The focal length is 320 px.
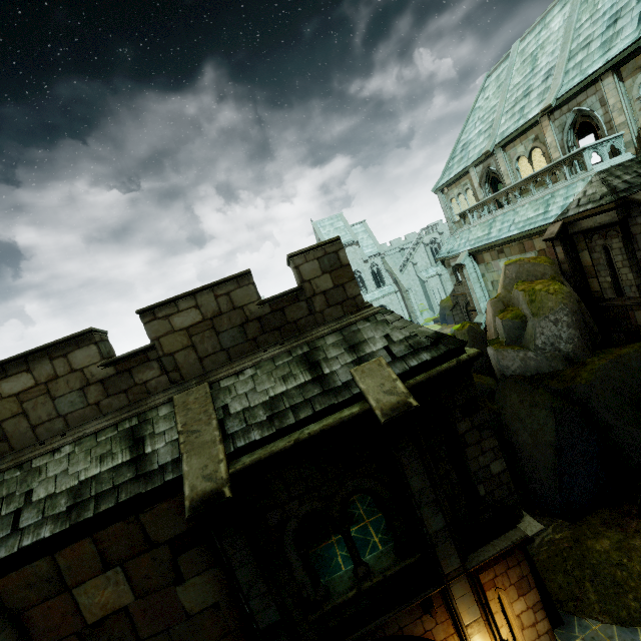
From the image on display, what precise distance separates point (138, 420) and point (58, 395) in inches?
71.7

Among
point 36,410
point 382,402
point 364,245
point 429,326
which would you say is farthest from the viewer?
point 364,245

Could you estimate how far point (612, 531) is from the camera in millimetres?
11188

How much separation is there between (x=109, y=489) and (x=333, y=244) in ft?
22.8

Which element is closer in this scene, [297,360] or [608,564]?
[297,360]

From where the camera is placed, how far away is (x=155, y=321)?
726 centimetres

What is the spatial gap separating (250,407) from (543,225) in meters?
16.5

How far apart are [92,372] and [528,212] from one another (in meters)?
20.0

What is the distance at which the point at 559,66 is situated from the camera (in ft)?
53.7

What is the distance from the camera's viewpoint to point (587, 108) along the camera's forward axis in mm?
15102

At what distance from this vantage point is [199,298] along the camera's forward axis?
24.3 ft

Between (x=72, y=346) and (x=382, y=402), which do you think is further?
(x=72, y=346)

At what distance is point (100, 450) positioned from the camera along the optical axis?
6.63 metres

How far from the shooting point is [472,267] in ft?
70.8

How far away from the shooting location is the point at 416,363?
7.02 metres

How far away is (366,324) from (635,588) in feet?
38.4

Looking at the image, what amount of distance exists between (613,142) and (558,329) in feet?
29.0

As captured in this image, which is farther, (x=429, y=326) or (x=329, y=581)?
(x=429, y=326)

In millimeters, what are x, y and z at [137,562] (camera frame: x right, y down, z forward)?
(-3431, 4540, 6016)

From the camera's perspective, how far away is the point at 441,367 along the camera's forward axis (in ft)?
23.0

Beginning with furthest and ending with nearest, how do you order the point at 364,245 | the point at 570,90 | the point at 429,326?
the point at 364,245
the point at 429,326
the point at 570,90

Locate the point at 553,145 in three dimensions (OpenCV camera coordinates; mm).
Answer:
(12454, -9347, 17141)

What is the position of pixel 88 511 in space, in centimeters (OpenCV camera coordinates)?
(-429, 353, 593)
